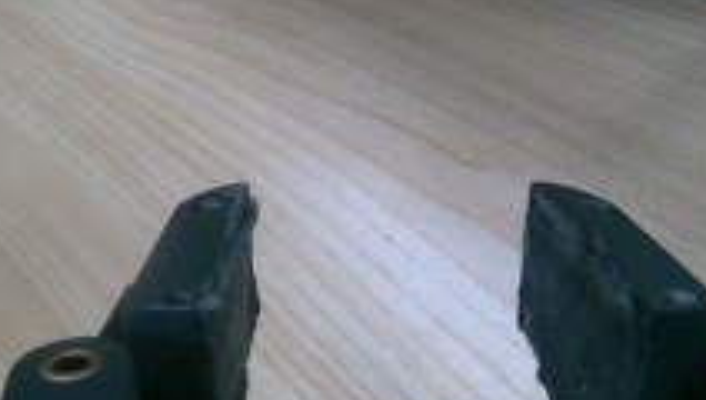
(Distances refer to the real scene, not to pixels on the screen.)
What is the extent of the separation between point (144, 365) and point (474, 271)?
13.7 cm

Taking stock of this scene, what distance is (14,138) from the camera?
0.286 m

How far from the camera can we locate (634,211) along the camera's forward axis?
0.193 metres

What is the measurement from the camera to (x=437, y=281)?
0.199 metres

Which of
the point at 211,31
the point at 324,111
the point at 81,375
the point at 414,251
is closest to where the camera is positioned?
the point at 81,375

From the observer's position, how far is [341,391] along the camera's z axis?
0.190m

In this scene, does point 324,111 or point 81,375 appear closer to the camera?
point 81,375

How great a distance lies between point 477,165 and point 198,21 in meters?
0.140

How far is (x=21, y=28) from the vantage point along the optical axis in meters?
0.327

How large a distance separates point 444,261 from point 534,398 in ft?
0.146

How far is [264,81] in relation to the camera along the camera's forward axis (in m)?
0.261

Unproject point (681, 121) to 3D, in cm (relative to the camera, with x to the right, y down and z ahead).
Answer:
(9.1, -2.2, 20.4)

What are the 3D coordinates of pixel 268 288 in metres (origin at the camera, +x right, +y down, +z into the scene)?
(-0.025, 0.026, 0.213)

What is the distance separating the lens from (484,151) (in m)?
0.217

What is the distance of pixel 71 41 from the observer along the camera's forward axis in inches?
12.19

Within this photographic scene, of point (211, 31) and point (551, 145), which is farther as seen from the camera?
point (211, 31)

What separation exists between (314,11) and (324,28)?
0.011 m

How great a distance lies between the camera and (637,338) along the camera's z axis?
0.240ft

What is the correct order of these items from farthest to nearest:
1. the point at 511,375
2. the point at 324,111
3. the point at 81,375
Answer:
the point at 324,111, the point at 511,375, the point at 81,375

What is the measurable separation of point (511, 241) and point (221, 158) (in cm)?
10.4

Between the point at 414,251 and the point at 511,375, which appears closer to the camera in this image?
the point at 511,375

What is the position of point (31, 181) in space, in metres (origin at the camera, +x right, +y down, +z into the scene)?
(-0.122, -0.007, 0.270)
